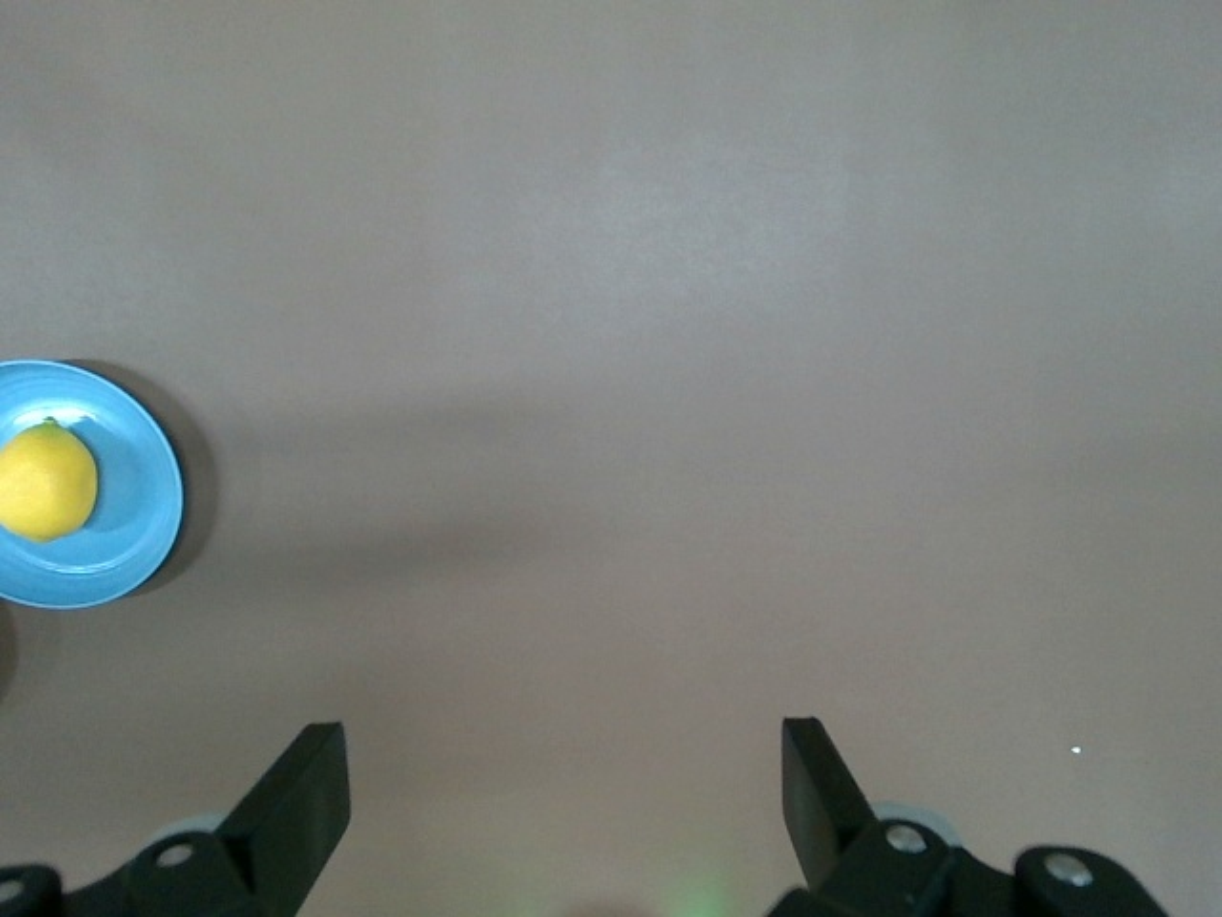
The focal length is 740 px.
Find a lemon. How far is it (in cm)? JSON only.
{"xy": [48, 469], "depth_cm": 53.1}
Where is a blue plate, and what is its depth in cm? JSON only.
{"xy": [96, 564], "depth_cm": 58.9}
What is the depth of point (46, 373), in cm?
55.4
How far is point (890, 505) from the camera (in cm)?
63.3
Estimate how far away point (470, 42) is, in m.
0.55
